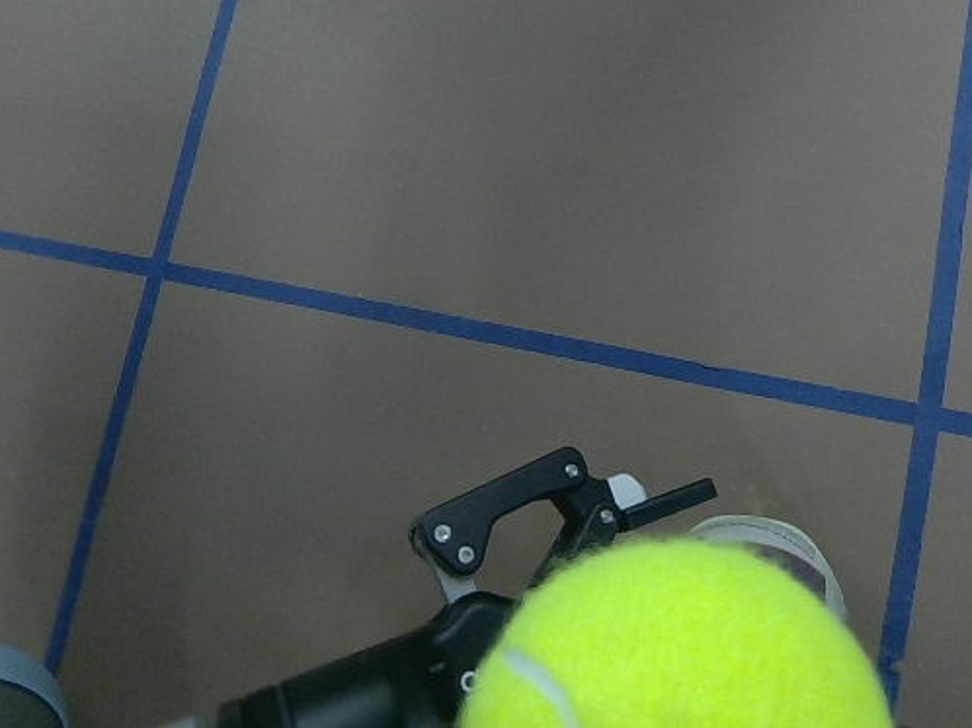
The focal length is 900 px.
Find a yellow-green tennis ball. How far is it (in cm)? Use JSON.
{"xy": [654, 643], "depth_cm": 13.9}
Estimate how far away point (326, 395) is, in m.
0.454
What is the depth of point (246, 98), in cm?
49.6
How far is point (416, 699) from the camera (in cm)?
26.5
